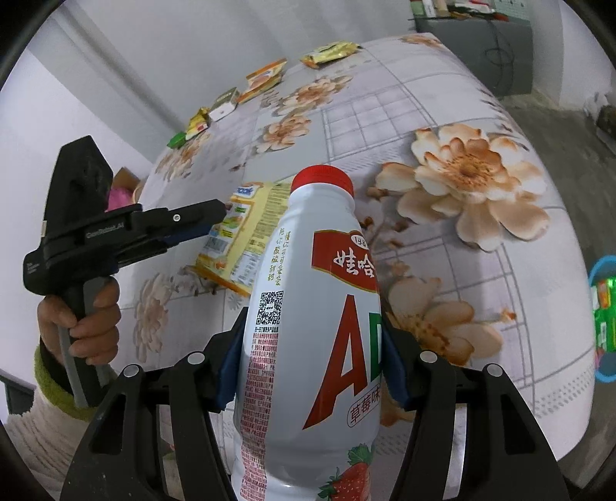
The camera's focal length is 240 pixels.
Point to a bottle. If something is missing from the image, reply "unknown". (308, 346)
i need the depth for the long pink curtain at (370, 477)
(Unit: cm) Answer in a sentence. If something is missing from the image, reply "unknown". unknown
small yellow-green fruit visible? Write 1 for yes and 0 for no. 0
